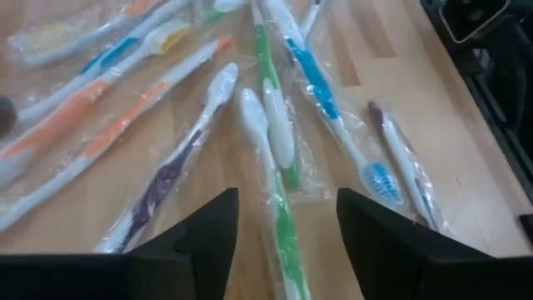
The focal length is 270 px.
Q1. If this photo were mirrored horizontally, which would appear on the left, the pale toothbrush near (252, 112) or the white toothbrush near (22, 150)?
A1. the pale toothbrush

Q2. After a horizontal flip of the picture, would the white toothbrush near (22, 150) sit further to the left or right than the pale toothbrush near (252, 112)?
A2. right

